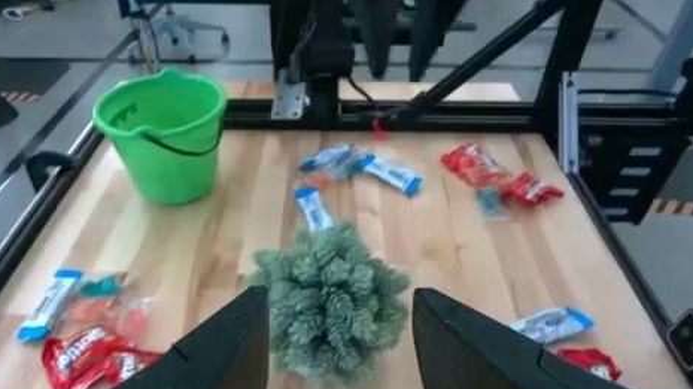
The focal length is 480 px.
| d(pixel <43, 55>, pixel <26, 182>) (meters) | 1.4 |
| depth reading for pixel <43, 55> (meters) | 3.0 |
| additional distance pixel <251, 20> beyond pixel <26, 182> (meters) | 1.5 |
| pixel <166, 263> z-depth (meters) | 0.6 |
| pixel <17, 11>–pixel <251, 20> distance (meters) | 1.8 |
